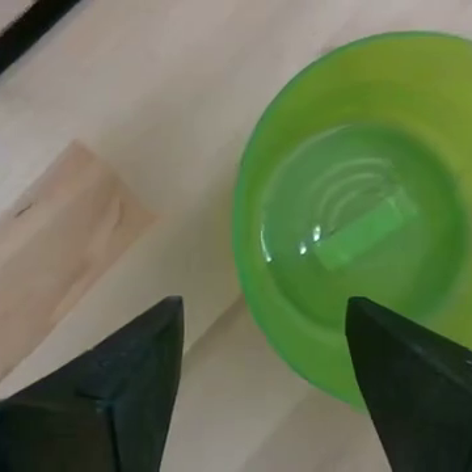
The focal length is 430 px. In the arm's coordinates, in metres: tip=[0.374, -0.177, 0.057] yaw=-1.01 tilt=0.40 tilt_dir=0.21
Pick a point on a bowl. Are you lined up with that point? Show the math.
Bowl: at (418, 215)
Where the gripper would land: (231, 293)
Error right in the picture: about 0.077 m
Error up in the picture: about 0.031 m
Picture right, in the arm's axes = (cos(yaw), sin(yaw)) = (cos(-1.01), sin(-1.01)) = (0.532, -0.847)
Picture up, in the arm's axes = (-sin(yaw), cos(yaw)) = (0.847, 0.532)
Move = error right * picture right + error up * picture up = 0.077 * (0.532, -0.847) + 0.031 * (0.847, 0.532) = (0.067, -0.049) m
Target = tip + move = (0.374, -0.177) + (0.067, -0.049) = (0.441, -0.226) m
Distance to move = sqrt(0.067^2 + (-0.049)^2) = 0.083 m
Lined up (within 0.02 m)? 0.083 >= 0.02, so no
